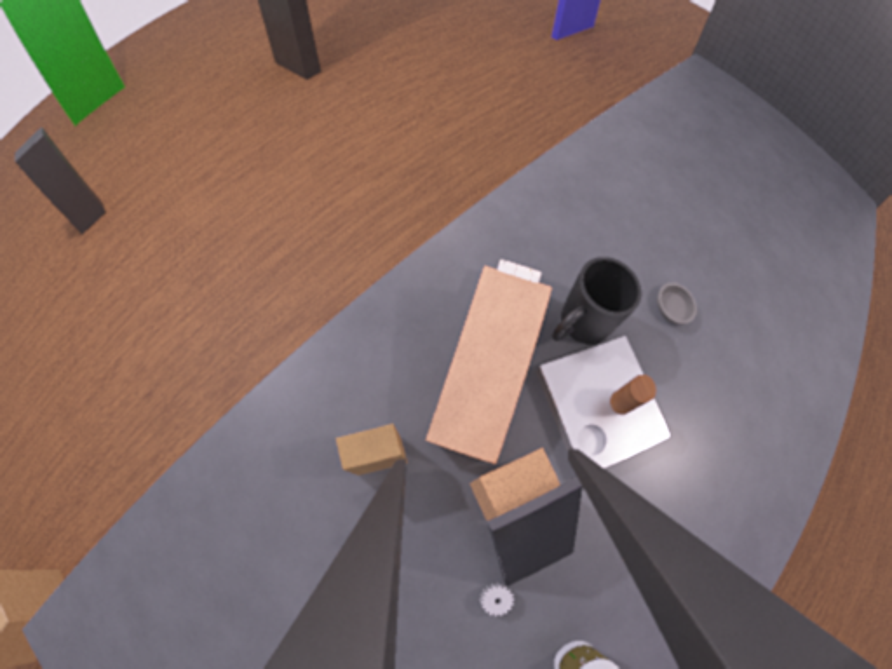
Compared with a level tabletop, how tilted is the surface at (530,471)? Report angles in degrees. 0
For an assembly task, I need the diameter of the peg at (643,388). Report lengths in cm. 3.0
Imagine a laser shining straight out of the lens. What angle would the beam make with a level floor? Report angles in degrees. 67
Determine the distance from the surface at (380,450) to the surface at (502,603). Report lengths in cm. 19.9
